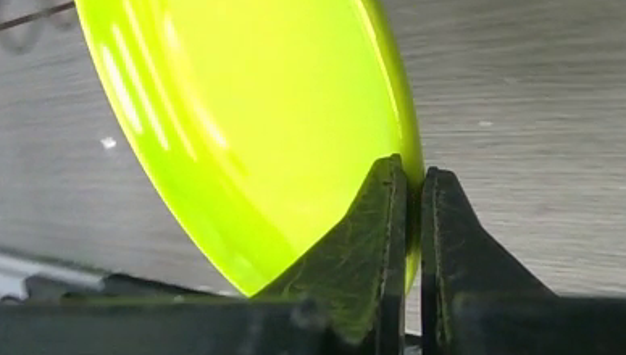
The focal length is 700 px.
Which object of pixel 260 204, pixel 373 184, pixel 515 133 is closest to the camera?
pixel 373 184

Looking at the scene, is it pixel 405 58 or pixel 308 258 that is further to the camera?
pixel 405 58

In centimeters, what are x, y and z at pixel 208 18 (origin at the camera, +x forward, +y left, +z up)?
(20.1, 2.9, 4.5)

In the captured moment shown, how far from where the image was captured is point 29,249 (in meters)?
0.67

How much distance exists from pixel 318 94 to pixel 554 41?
11.9 cm

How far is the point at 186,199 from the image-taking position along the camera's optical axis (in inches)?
9.42

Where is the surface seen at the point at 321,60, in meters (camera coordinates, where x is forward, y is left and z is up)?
(0.168, -0.003, 0.028)

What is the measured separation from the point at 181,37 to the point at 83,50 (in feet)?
1.02

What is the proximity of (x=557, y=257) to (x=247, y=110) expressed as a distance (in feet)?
0.49

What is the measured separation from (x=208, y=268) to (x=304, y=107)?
11.98 inches

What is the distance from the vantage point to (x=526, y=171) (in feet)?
0.90

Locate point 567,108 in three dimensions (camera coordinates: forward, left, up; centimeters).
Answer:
(25.4, -9.7, 2.6)

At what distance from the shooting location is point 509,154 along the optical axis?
280 millimetres

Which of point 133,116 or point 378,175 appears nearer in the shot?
point 378,175

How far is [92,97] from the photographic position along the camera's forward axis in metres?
0.51

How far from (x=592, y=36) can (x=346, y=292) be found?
7.61 inches

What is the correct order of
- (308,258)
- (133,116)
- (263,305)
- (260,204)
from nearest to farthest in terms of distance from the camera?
1. (263,305)
2. (308,258)
3. (260,204)
4. (133,116)

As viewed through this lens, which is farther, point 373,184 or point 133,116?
point 133,116

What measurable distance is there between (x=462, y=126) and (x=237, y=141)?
114mm

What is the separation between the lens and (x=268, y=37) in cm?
18.3

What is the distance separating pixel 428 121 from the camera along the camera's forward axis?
0.999 ft

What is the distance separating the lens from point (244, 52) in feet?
0.64

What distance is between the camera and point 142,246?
0.53 meters
